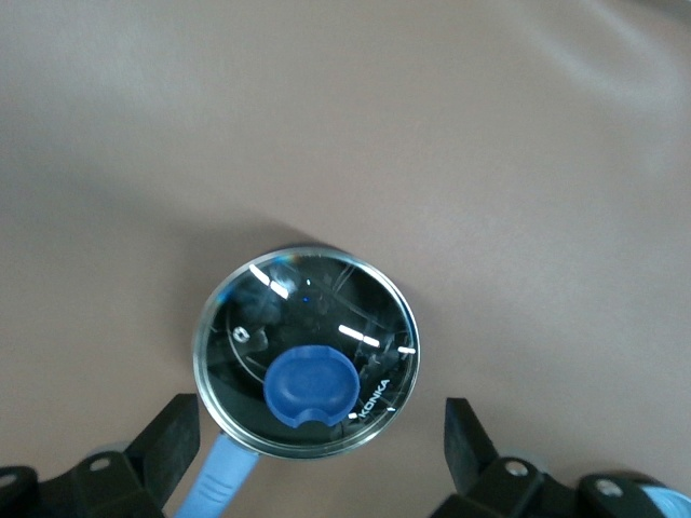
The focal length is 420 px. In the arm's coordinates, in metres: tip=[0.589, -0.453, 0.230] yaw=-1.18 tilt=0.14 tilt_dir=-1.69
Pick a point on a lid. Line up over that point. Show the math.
Lid: at (308, 355)
Where the gripper would land: (309, 305)
Offset right in the image ≈ -0.003 m
Offset up in the image ≈ -0.010 m
Image right, in the arm's axes = (cos(yaw), sin(yaw)) = (cos(-1.18), sin(-1.18)) = (0.381, -0.925)
Image up, in the arm's axes = (-sin(yaw), cos(yaw)) = (0.925, 0.381)
Move = offset right × image right + offset up × image up = -0.003 × (0.381, -0.925) + (-0.010) × (0.925, 0.381) = (-0.010, -0.001) m
Target = tip + move = (0.589, -0.453) + (-0.010, -0.001) = (0.579, -0.454) m
Distance to move = √((-0.010)² + (-0.001)²) = 0.010 m
Lined up to begin with (within 0.02 m)? 0.010 < 0.02, so yes
